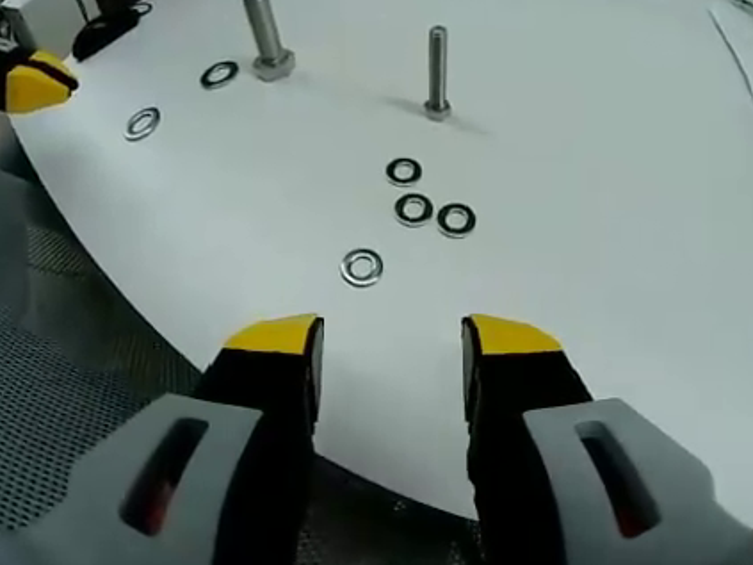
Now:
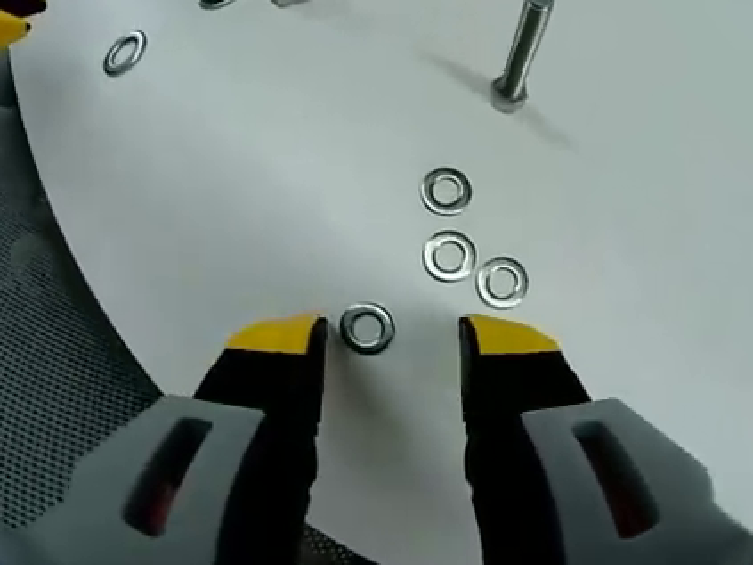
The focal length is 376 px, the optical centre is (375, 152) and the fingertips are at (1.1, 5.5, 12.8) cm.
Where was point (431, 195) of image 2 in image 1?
[393, 176]
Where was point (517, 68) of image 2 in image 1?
[436, 85]
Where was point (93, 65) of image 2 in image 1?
[113, 134]
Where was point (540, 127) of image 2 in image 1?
[465, 127]
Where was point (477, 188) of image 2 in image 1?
[425, 167]
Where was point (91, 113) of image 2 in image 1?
[117, 169]
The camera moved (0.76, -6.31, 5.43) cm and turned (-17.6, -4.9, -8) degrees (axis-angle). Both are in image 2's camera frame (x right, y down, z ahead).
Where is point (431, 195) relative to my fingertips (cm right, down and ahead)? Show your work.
Same point in image 1: (393, 176)
Lens distortion: small
Corrected for the turn = (393, 176) rotated by (17.6, 4.9, 8) degrees = (431, 63)
Shift in y = 63 - 195 = -132 px
Pixels from centre = 63 - 152 = -89 px
Depth = (focal length * move down - pixels from centre * move ahead) / shift = (376 * (-6.31) - (-89) * 5.43) / (-132) = (-2372.56 - (-483.27)) / (-132) = -1889.29 / (-132) = 14.3 cm
Right of the camera = (x - centre x) * depth / focal length = (431 - 375) * 14.3 / 376 = 2.1 cm
Down from the camera = (y - centre y) * depth / focal length = (195 - 152) * 14.3 / 376 = 1.6 cm
From the fingertips = (right, down, depth) - fingertips = (2.1, 1.6, 14.3) - (1.1, 5.5, 12.8) = (1.0, -3.9, 1.5) cm
Between the fingers? no
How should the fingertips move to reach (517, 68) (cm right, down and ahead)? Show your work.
Same point in image 1: (436, 85)
Lens distortion: small
Corrected for the turn = (436, 85) rotated by (17.6, 4.9, 8) degrees = (497, -35)
Shift in y = -35 - 68 = -103 px
Pixels from centre = -35 - 152 = -187 px
Depth = (focal length * move down - pixels from centre * move ahead) / shift = (376 * (-6.31) - (-187) * 5.43) / (-103) = (-2372.56 - (-1015.41)) / (-103) = -1357.15 / (-103) = 13.2 cm
Right of the camera: about 5.3 cm
Down from the camera: about -3.1 cm
From the fingertips = (right, down, depth) - fingertips = (5.3, -3.1, 13.2) - (1.1, 5.5, 12.8) = (4.2, -8.6, 0.4) cm
Between the fingers? no
